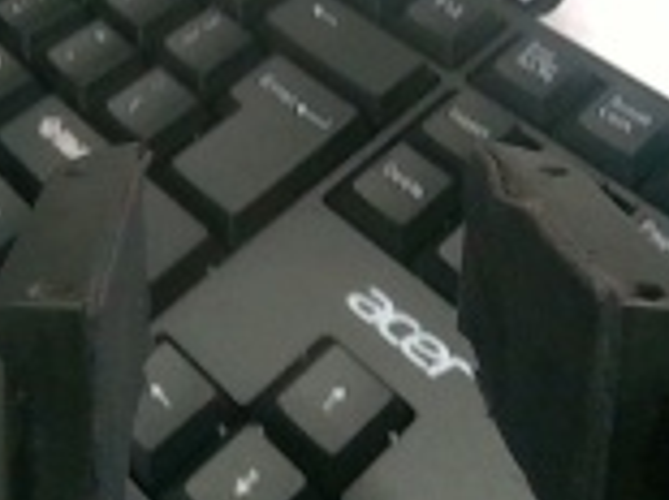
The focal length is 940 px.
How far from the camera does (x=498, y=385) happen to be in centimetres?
9.7

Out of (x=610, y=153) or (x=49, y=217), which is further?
(x=610, y=153)

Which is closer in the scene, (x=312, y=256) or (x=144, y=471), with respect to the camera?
(x=144, y=471)

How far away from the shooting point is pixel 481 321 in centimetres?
10.0

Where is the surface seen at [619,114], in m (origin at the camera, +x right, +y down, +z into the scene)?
(0.052, -0.025, 0.178)

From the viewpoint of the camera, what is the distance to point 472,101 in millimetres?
178

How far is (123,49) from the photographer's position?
0.593 feet

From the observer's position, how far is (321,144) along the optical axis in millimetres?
170

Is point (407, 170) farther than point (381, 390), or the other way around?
point (407, 170)

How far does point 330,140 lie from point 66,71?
0.053 metres

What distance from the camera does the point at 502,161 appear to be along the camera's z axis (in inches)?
3.92

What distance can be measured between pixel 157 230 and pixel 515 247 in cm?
8.3

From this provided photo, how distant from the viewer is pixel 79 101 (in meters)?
0.176

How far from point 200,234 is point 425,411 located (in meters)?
0.047

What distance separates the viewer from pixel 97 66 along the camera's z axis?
178 mm

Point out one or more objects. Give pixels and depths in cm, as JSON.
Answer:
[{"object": "arrow keys", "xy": [261, 463], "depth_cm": 14.0}]

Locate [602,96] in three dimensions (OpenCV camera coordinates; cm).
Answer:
(4.9, -2.9, 18.1)

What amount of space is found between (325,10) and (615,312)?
0.419 feet
